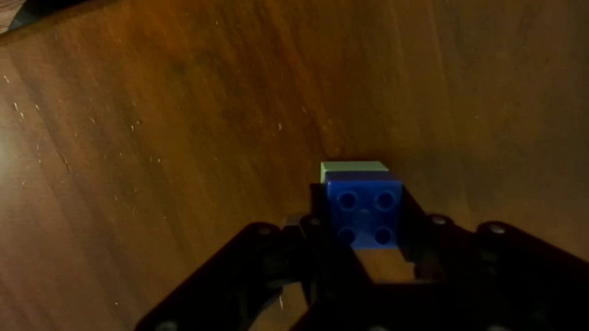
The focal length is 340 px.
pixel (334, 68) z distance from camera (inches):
6.9
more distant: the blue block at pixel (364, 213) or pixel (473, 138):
pixel (473, 138)
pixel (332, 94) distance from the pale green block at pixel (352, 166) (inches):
1.6
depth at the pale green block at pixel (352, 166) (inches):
6.8
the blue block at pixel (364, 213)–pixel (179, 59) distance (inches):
4.7
